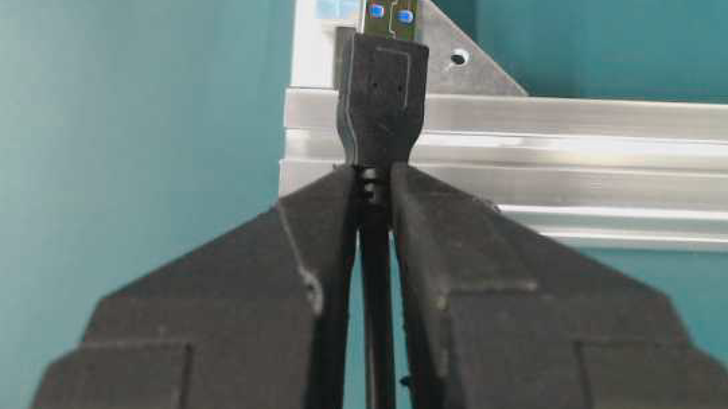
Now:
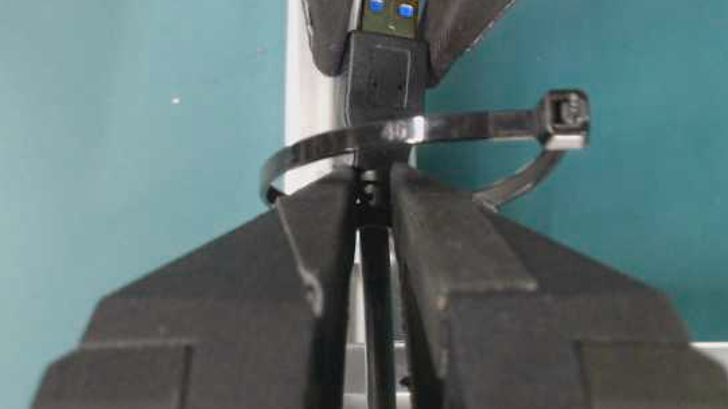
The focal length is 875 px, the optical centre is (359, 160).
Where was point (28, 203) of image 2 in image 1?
[83, 5]
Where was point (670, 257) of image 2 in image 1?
[649, 66]
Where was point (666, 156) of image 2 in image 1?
out of view
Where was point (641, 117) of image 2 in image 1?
out of view
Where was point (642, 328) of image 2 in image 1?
on the gripper
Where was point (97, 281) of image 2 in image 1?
[139, 68]
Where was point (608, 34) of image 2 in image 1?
out of view
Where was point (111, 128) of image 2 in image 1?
out of view
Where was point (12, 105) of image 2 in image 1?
out of view
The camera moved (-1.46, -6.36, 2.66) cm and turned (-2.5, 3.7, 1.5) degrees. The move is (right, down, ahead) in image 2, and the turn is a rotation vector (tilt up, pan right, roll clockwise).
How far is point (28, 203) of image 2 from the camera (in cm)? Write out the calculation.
In image 1: (83, 5)
Lens distortion: small
Corrected for the turn = (83, 5) rotated by (2.5, -3.7, -1.5) degrees = (12, -31)
Shift in y = -31 − 203 = -234 px
Pixels from centre = -31 − 160 = -191 px
Depth = (focal length × move down − pixels from centre × move ahead) ÷ shift = (875 × (-6.36) − (-191) × 2.66) ÷ (-234) = (-5565 − (-508.06)) ÷ (-234) = -5056.94 ÷ (-234) = 21.6 cm
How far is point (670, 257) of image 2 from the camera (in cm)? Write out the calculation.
In image 1: (649, 66)
Lens distortion: small
Corrected for the turn = (649, 66) rotated by (2.5, -3.7, -1.5) degrees = (586, 23)
Shift in y = 23 − 257 = -234 px
Pixels from centre = 23 − 160 = -137 px
Depth = (focal length × move down − pixels from centre × move ahead) ÷ shift = (875 × (-6.36) − (-137) × 2.66) ÷ (-234) = (-5565 − (-364.42)) ÷ (-234) = -5200.58 ÷ (-234) = 22.2 cm
